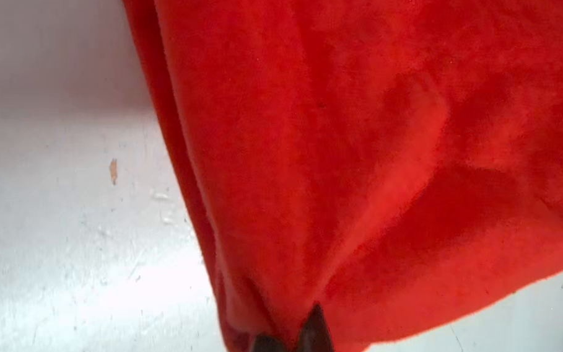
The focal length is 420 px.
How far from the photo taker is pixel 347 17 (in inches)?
6.36

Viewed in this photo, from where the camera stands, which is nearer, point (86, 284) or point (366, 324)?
point (366, 324)

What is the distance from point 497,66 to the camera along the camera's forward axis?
0.171m

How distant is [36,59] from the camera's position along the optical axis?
15.4 centimetres

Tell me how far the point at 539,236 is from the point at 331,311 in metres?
0.084

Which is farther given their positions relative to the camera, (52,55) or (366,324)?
(52,55)

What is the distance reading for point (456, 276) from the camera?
0.134 metres

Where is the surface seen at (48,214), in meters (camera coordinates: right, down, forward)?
(-0.092, 0.013, 0.168)

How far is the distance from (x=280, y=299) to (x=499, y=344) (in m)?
0.314

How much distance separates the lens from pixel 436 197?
14.4cm

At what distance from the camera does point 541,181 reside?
156mm

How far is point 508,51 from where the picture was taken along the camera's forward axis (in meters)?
0.174

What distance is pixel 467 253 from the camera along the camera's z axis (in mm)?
135

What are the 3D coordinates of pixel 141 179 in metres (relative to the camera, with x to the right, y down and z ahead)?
(-0.061, 0.000, 0.184)

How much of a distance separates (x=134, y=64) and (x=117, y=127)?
2.6 cm

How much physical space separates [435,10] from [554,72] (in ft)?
0.178

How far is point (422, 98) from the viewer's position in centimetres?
15.7

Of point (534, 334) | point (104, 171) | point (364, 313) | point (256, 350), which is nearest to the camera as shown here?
point (256, 350)

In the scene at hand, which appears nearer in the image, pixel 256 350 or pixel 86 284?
pixel 256 350

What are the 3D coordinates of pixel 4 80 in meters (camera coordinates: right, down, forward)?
(-0.104, -0.034, 0.151)

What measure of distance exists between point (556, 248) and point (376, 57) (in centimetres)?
8.8

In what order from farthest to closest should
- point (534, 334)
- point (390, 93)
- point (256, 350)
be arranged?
point (534, 334), point (390, 93), point (256, 350)

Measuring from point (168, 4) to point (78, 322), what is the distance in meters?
0.129
